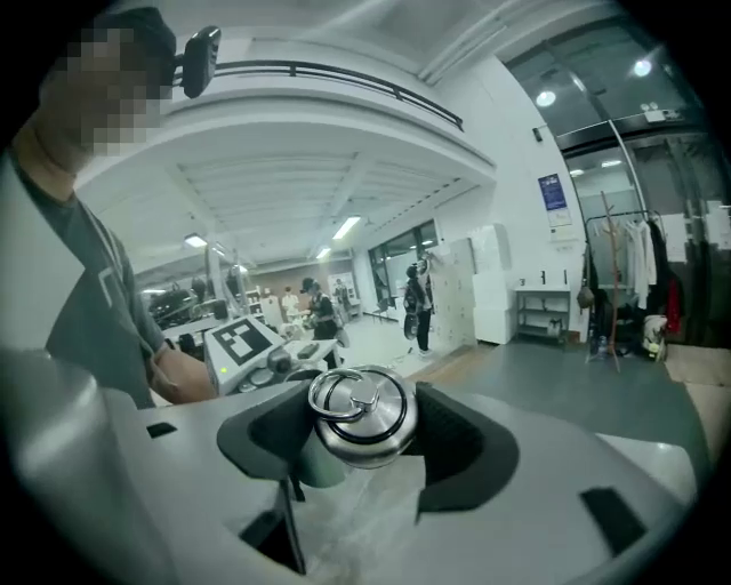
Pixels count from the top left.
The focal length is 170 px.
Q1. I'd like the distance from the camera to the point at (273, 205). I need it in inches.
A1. 90.7

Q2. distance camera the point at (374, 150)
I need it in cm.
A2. 135.0

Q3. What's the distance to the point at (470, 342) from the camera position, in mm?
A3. 2588

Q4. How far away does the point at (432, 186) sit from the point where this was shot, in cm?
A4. 260.8

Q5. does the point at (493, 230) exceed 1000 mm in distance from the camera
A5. yes

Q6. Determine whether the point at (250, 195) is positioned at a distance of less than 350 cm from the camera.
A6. yes

